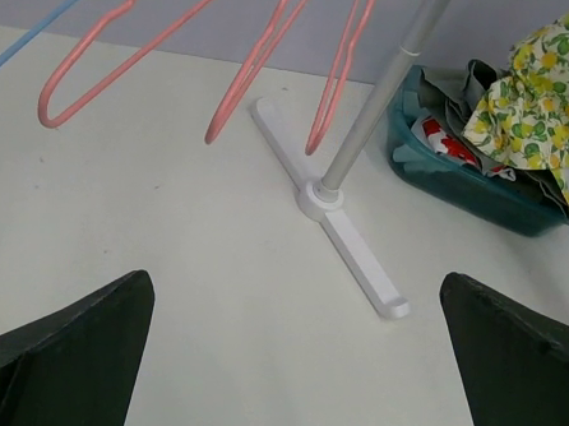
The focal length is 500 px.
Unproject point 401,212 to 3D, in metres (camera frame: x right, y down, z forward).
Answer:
(0.171, -0.001, 0.723)

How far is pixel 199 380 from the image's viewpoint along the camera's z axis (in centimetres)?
47.3

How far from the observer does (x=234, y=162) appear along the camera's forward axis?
665 mm

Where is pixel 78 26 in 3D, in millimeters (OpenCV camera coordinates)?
(-284, -258, 697)

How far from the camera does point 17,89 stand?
2.007 ft

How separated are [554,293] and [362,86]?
1.550 ft

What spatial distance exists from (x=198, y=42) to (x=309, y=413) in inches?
21.82

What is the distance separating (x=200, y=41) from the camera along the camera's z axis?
760mm

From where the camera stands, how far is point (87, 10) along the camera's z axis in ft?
2.23

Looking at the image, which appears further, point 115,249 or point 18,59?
point 18,59

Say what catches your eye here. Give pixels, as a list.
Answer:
- hangers (44, 107)

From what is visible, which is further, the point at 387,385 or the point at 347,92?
the point at 347,92

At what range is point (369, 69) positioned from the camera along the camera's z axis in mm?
886

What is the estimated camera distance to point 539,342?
89mm

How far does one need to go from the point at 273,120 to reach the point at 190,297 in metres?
0.31

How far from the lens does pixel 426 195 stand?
30.22 inches

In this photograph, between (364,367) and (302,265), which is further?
(302,265)

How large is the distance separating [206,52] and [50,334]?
74.0 cm
